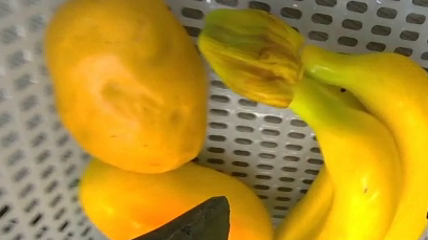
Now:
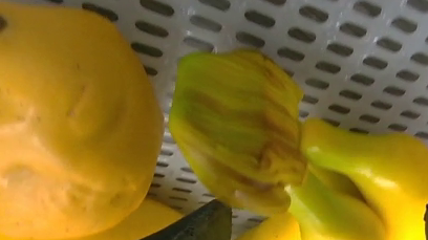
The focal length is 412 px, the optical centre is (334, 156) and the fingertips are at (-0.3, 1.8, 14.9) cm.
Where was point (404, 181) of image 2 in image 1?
[397, 90]
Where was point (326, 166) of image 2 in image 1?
[327, 80]
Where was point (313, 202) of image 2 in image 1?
[314, 100]
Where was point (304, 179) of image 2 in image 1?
[300, 76]
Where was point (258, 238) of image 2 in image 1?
[311, 193]
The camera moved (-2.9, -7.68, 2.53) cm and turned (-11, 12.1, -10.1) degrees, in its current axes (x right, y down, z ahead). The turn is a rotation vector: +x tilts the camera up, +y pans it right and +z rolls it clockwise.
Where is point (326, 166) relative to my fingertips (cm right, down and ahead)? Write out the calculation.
Match in image 1: (327, 80)
Lens distortion: small
Corrected for the turn = (327, 80) rotated by (11, -12.1, 10.1) degrees = (258, -17)
Parallax in y = -17 - 166 = -183 px
Pixels from centre = -17 - 156 = -173 px
Depth = (focal length * move down - pixels from centre * move ahead) / parallax = (412 * (-7.68) - (-173) * 2.53) / (-183) = (-3164.16 - (-437.69)) / (-183) = -2726.47 / (-183) = 14.9 cm
Right of the camera = (x - centre x) * depth / focal length = (326 - 334) * 14.9 / 412 = -0.3 cm
Down from the camera = (y - centre y) * depth / focal length = (166 - 156) * 14.9 / 412 = 0.4 cm
From the fingertips = (right, down, depth) - fingertips = (-0.3, 0.4, 14.9) - (-0.3, 1.8, 14.9) = (0.0, -1.4, 0.0) cm
Would the fingertips close on that exact spot? maybe
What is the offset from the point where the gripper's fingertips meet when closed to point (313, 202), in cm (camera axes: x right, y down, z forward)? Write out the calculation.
Match in image 1: (314, 100)
Lens distortion: small
Corrected for the turn = (314, 100) rotated by (11, -12.1, 10.1) degrees = (240, 2)
Parallax in y = 2 - 202 = -200 px
Pixels from centre = 2 - 156 = -154 px
Depth = (focal length * move down - pixels from centre * move ahead) / parallax = (412 * (-7.68) - (-154) * 2.53) / (-200) = (-3164.16 - (-389.62)) / (-200) = -2774.54 / (-200) = 13.9 cm
Right of the camera = (x - centre x) * depth / focal length = (313 - 334) * 13.9 / 412 = -0.7 cm
Down from the camera = (y - centre y) * depth / focal length = (202 - 156) * 13.9 / 412 = 1.6 cm
From the fingertips = (right, down, depth) - fingertips = (-0.7, 1.6, 13.9) - (-0.3, 1.8, 14.9) = (-0.4, -0.2, -1.0) cm
Would the fingertips close on that exact spot? maybe
